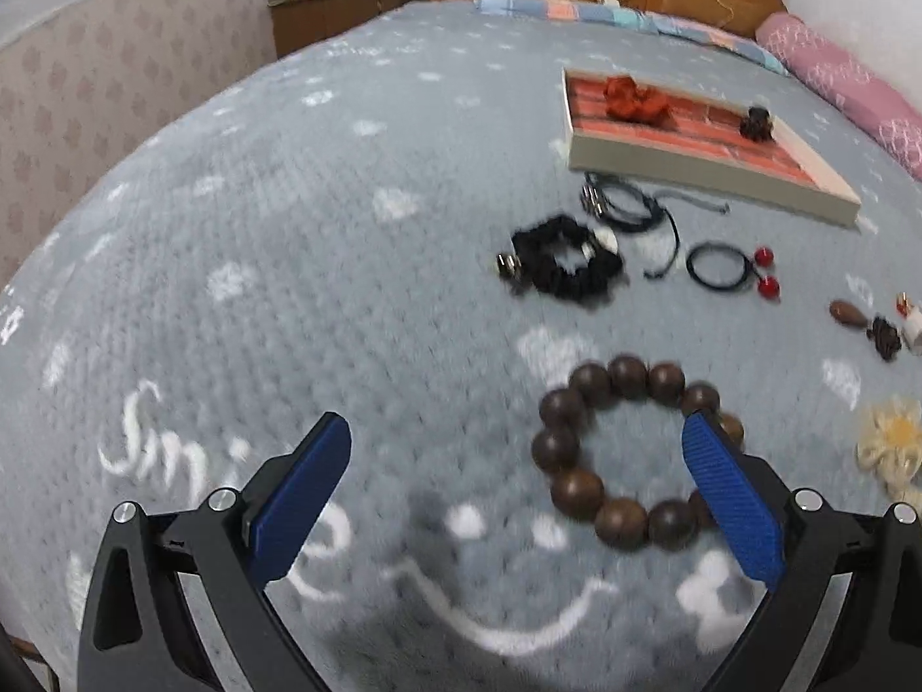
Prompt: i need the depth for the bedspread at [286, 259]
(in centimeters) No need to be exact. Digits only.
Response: 22

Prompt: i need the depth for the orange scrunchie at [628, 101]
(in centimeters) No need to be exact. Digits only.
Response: 42

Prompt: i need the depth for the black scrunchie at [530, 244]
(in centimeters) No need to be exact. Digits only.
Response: 23

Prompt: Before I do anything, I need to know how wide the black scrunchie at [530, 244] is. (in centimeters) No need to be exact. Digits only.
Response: 6

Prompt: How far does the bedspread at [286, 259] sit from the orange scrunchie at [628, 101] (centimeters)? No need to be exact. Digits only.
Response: 39

